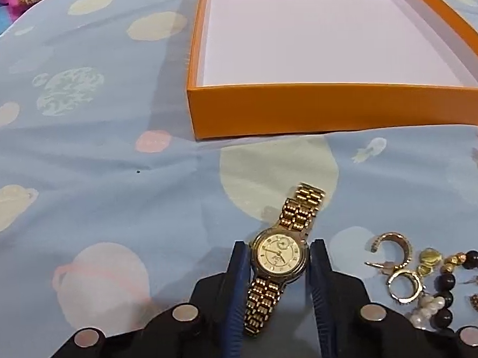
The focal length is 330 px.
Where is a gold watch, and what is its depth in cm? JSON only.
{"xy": [279, 250], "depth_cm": 12.4}
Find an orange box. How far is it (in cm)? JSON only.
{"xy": [300, 47], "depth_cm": 22.7}
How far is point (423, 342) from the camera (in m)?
0.067
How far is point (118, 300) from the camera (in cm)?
11.3
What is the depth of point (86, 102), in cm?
18.2
